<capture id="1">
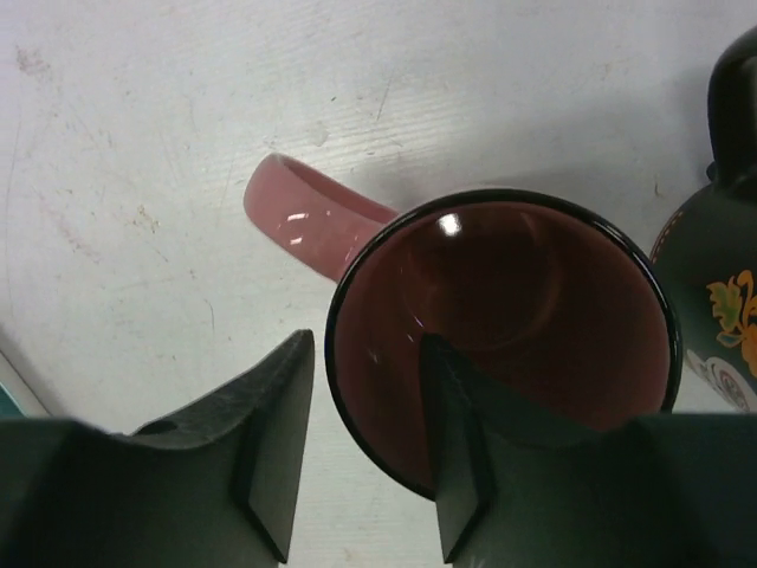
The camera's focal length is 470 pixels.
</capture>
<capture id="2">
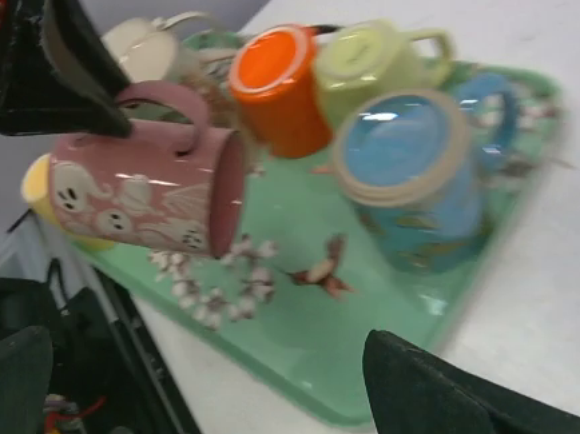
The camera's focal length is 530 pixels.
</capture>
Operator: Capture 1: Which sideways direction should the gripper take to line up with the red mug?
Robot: right
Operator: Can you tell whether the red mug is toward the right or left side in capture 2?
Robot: left
